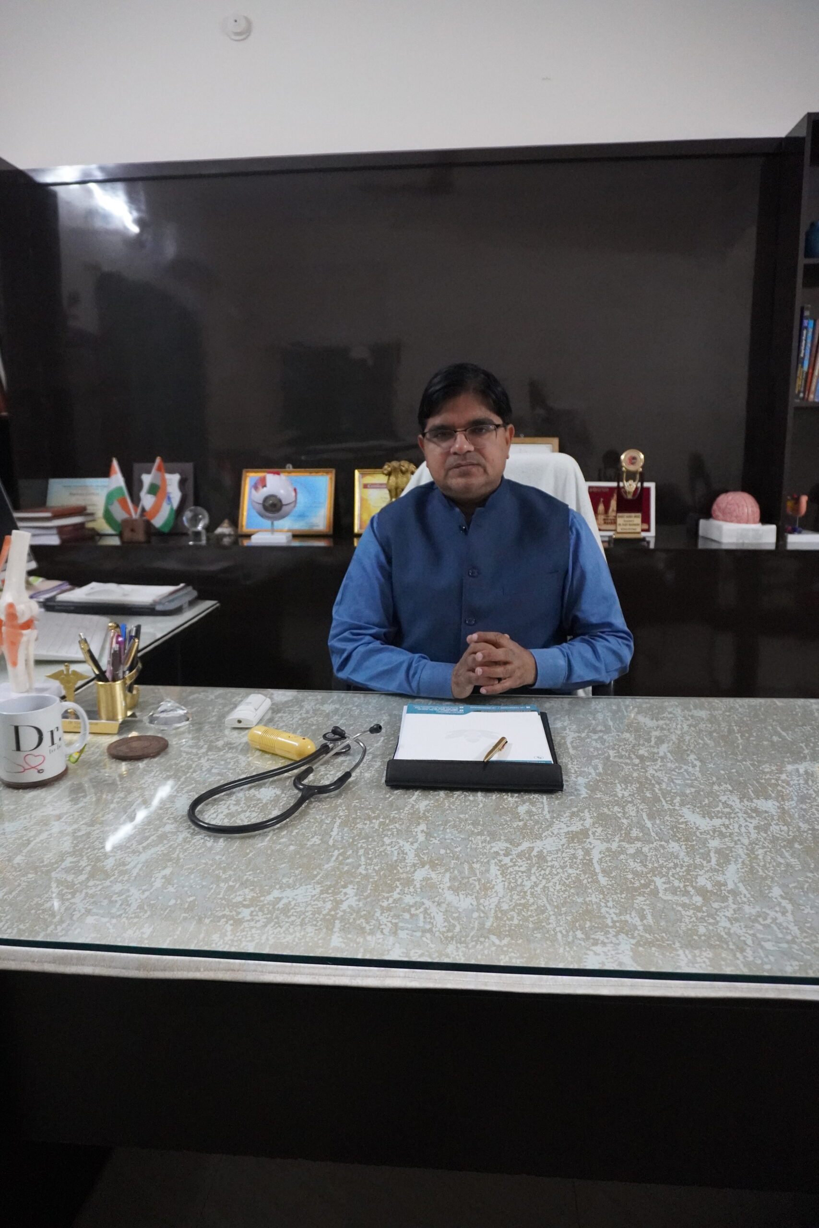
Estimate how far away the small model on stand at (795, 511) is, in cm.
255.5
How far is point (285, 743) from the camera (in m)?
1.107
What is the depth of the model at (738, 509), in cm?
262.8
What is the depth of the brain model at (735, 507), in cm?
262.8
